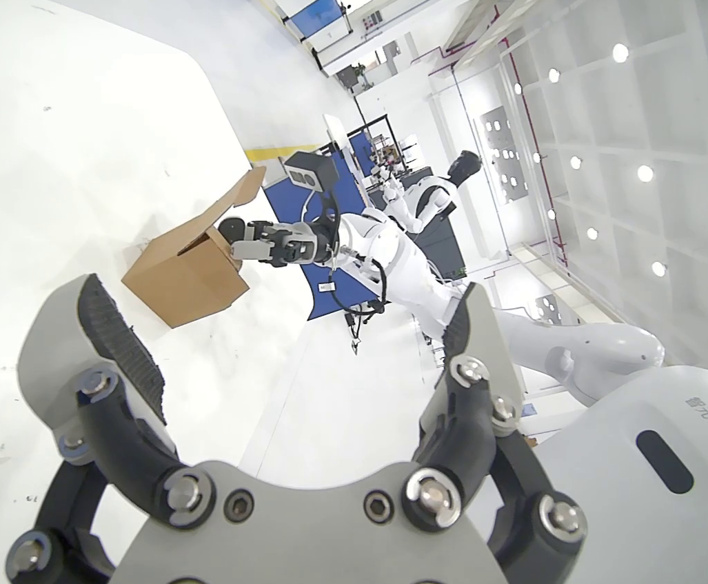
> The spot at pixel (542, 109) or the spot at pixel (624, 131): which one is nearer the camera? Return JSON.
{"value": "spot at pixel (624, 131)"}
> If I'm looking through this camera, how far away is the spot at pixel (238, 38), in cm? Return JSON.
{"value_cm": 298}
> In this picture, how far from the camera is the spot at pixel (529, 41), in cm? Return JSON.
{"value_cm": 558}
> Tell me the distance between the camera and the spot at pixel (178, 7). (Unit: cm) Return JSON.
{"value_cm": 207}
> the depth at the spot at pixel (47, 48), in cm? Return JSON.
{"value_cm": 29}
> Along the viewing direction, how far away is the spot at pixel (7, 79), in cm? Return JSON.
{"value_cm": 24}
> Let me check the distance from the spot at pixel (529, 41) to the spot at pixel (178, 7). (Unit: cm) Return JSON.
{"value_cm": 594}
